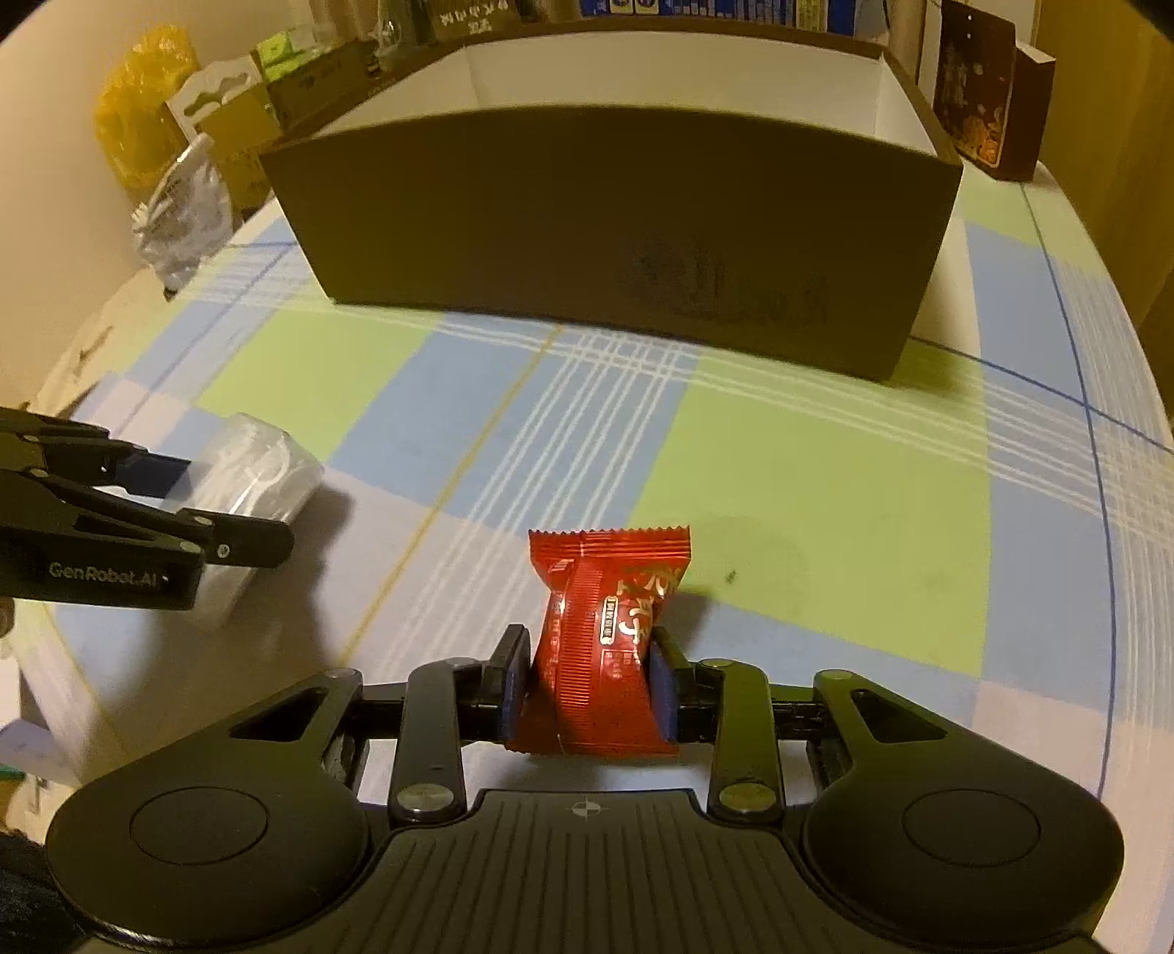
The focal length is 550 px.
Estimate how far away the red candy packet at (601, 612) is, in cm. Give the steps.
Physical span ≈ 5.5 cm
Endpoints: (591, 754), (607, 531)
Span in the image = √((607 - 591)² + (754 - 531)²) = 224 px
Depth = focal length × physical span / span in the image = 550 × 5.5 / 224 = 13.5 cm
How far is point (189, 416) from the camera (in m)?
0.28
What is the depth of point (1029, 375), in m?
0.22
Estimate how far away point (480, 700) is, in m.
0.09
